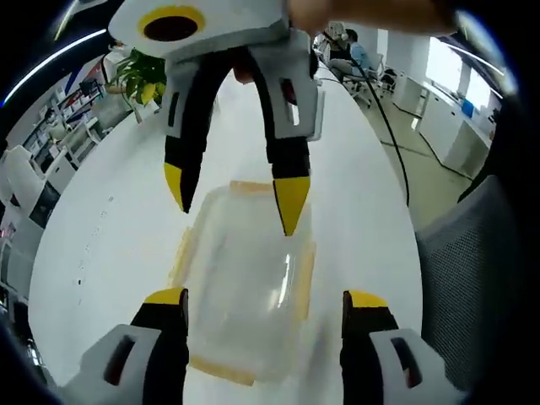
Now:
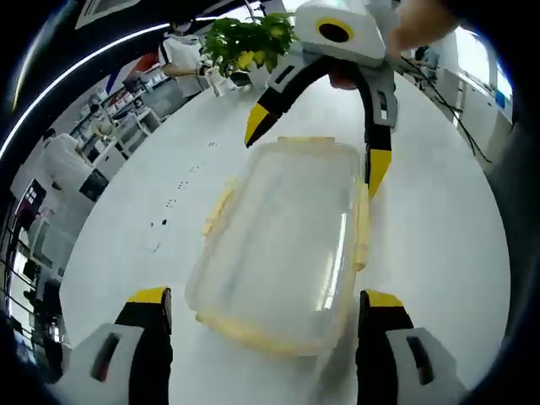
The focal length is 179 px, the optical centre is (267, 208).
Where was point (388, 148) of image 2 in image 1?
moved
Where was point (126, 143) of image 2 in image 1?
[76, 153]
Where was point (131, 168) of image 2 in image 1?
[65, 205]
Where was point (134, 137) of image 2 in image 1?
[83, 147]
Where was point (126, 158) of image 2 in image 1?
[75, 169]
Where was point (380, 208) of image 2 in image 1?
[211, 311]
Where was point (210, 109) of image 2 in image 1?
[127, 141]
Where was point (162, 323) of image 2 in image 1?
on the gripper
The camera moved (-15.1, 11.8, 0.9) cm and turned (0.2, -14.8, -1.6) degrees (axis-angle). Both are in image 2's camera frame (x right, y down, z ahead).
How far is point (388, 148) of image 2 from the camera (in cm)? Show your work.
In image 1: it moved, so can't triangulate
Depth by eye: about 12.1 cm
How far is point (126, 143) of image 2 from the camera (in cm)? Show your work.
In image 1: (76, 153)
Lens distortion: too large to triangulate
Depth by eye: about 188.0 cm
